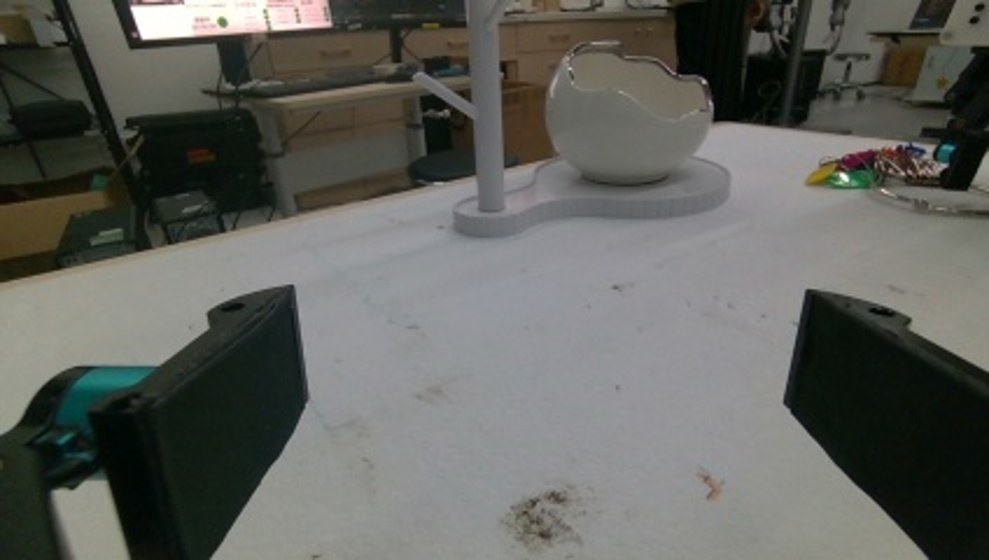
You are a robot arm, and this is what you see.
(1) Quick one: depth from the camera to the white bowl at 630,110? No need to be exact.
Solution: 37 cm
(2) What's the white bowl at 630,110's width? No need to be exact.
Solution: 12 cm
